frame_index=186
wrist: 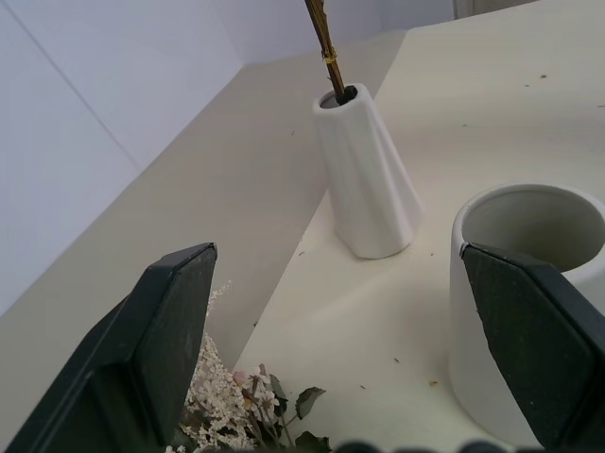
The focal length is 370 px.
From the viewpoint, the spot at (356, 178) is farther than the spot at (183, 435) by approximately 0.072 m.
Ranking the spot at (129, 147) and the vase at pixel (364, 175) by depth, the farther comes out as the spot at (129, 147).
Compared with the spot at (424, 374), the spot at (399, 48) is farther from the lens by 0.412 m.
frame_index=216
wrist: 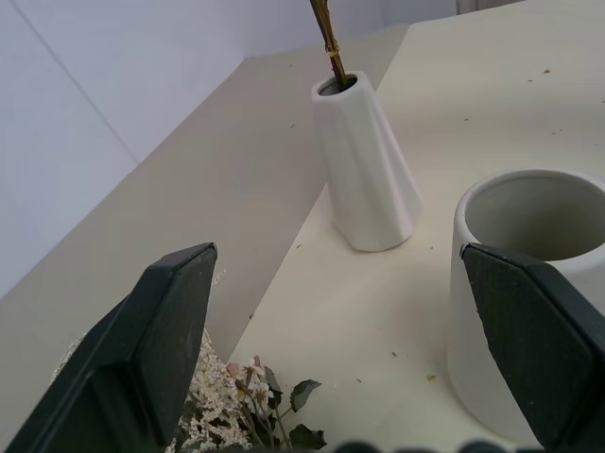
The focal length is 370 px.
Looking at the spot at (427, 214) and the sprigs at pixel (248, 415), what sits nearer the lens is the sprigs at pixel (248, 415).
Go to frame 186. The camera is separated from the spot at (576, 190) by 0.152 m.
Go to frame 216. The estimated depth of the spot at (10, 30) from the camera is 0.502 m.
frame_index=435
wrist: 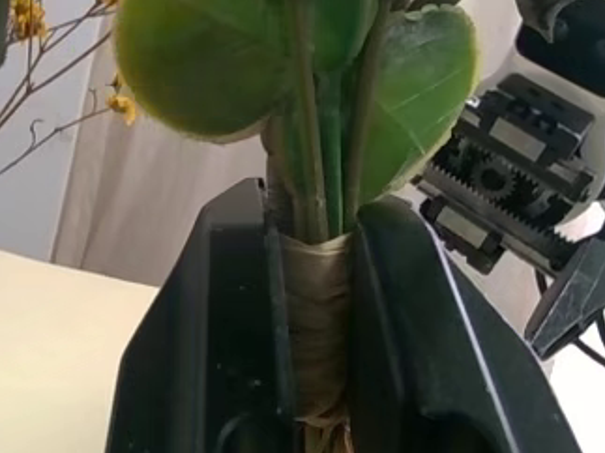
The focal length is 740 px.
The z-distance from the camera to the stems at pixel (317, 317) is 0.081 m.
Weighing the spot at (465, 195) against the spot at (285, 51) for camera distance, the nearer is the spot at (285, 51).
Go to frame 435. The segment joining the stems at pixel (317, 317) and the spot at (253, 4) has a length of 0.034 m.
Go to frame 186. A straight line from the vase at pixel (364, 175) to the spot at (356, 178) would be 0.007 m long.
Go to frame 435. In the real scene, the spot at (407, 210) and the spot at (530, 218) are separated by 0.187 m, point to point.
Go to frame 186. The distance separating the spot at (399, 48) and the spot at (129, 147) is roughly 0.521 m.
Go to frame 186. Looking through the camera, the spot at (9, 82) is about 0.510 m away.
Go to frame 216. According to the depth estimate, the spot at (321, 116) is 0.266 m from the camera.
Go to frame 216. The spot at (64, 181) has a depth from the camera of 0.578 m.
